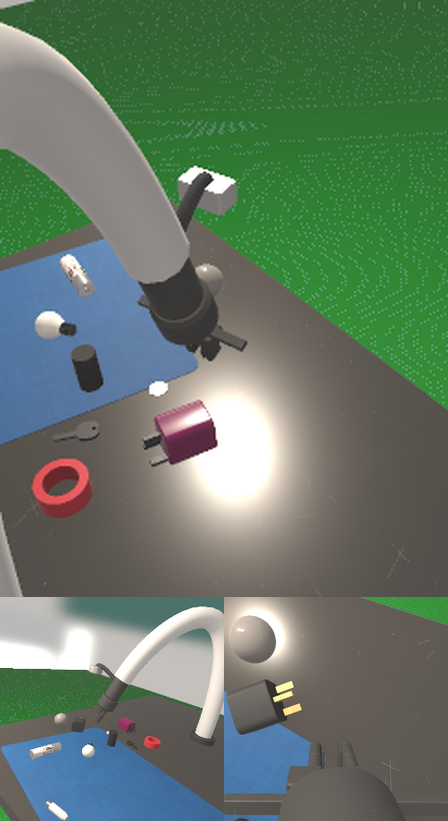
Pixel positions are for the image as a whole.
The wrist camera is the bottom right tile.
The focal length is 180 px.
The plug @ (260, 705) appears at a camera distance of 14 centimeters.
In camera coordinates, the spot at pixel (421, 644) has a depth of 18 centimeters.
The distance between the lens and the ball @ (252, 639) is 14 centimeters.
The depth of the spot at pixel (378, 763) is 17 centimeters.
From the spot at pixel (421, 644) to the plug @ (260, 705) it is 15 centimeters.
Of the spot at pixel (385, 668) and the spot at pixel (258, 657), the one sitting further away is the spot at pixel (385, 668).
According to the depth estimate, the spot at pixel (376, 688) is 18 centimeters from the camera.
